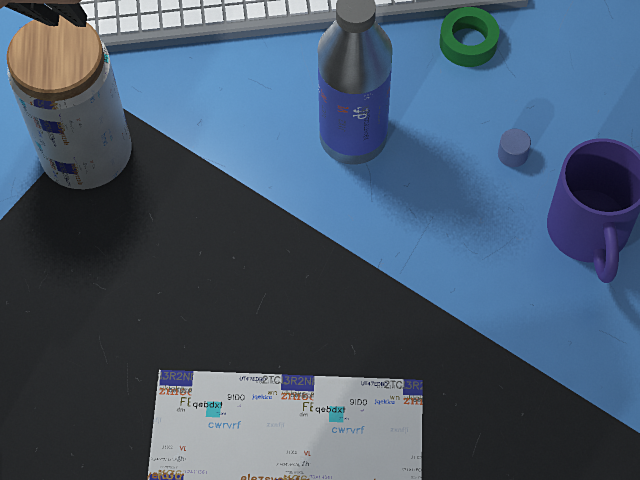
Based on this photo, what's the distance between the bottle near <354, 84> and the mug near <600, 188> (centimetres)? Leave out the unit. 24
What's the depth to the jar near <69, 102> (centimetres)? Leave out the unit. 104
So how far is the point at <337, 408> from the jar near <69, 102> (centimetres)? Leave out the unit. 32
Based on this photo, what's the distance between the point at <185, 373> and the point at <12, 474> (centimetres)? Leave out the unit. 15
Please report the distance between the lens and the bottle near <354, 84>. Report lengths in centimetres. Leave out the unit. 106
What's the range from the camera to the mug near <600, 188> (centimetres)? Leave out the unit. 115
